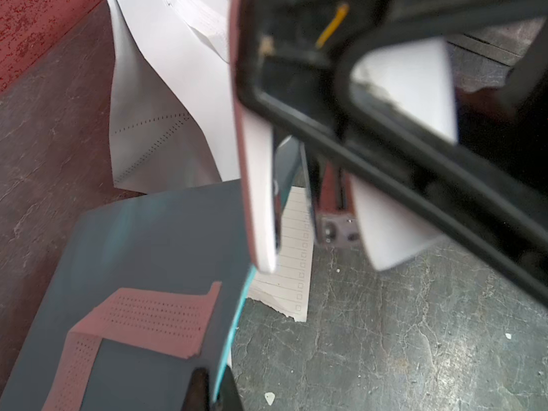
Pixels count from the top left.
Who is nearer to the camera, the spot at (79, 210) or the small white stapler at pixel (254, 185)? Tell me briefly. The small white stapler at pixel (254, 185) is nearer the lens.
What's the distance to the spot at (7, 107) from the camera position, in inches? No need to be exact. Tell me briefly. The camera is 15 inches from the spot at (7, 107).
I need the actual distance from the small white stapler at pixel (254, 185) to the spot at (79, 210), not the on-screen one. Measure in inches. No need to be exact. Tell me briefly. That's roughly 14 inches.
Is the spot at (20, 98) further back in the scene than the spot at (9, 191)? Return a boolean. true
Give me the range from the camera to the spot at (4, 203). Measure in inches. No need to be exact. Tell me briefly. 13 inches.
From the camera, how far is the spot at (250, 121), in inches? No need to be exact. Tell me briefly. Depth: 2 inches.
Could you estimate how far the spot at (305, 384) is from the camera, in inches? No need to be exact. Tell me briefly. Roughly 12 inches.
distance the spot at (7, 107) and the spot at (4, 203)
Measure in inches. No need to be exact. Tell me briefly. Estimated: 6 inches.
